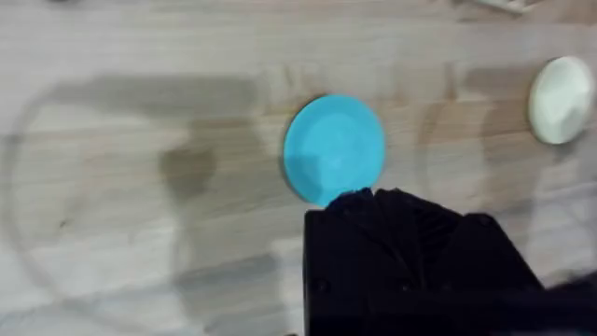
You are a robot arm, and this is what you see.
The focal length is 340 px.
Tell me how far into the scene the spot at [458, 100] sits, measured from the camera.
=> 40.6 centimeters.
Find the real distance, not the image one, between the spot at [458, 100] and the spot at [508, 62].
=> 9.1 centimeters.
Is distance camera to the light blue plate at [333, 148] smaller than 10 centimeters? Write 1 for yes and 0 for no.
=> 0
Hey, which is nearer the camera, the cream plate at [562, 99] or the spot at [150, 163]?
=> The spot at [150, 163].
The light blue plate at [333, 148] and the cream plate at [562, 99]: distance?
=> 34.6 centimeters.
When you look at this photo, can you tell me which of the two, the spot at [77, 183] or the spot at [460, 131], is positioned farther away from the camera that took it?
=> The spot at [460, 131].
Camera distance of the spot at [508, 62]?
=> 42.4 centimeters.
